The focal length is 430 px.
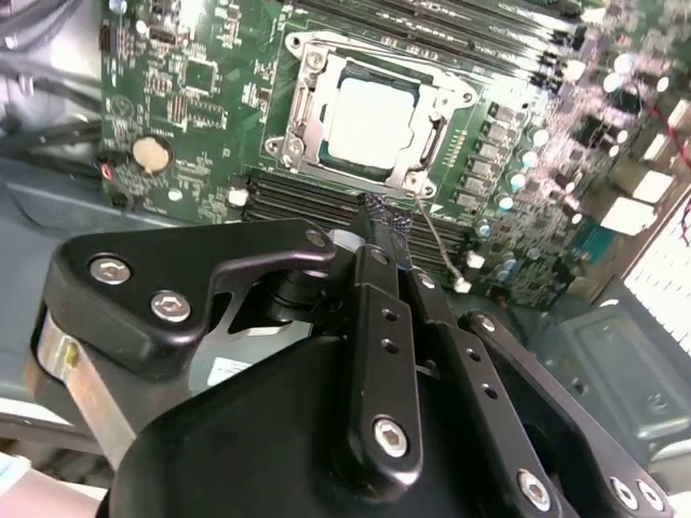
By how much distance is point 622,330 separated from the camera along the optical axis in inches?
8.68

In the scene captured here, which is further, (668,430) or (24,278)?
(24,278)

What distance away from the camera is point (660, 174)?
0.218 metres

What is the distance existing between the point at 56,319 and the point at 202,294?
0.078ft

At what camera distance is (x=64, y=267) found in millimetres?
68

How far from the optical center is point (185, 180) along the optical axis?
25.6cm

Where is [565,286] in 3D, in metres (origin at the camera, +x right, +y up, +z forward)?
(0.137, -0.018, 0.264)

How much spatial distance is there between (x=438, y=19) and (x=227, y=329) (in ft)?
0.608

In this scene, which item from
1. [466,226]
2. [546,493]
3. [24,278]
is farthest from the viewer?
[466,226]

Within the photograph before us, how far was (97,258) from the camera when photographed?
73 mm

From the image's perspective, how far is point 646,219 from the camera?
0.228m

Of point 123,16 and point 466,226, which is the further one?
point 466,226

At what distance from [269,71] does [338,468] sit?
209mm

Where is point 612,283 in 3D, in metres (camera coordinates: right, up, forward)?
(0.157, -0.015, 0.248)

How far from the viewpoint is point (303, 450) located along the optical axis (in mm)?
62

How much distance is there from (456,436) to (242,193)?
7.68 inches

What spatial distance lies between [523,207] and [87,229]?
255 mm

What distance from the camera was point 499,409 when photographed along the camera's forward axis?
0.256 ft

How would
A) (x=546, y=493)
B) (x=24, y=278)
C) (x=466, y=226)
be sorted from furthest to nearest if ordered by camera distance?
(x=466, y=226)
(x=24, y=278)
(x=546, y=493)

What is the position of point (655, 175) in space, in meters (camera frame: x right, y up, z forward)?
(0.161, 0.042, 0.219)

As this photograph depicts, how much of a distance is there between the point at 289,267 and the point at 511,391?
0.199 ft

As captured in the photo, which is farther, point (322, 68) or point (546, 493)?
point (322, 68)

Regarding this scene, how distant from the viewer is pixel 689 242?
8.20 inches
